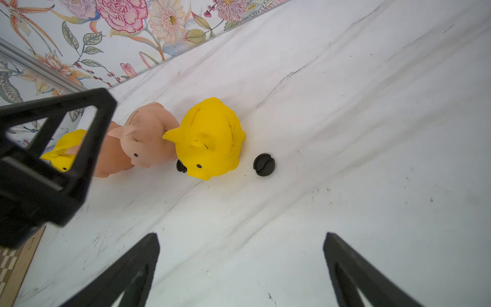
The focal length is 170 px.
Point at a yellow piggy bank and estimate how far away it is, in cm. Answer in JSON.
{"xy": [208, 138], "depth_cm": 22.3}
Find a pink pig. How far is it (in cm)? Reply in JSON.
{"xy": [151, 150], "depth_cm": 31.0}
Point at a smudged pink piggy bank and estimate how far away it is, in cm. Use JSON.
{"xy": [113, 160], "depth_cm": 36.8}
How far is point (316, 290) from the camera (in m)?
0.201
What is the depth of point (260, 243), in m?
0.244
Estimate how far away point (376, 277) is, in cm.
6.4
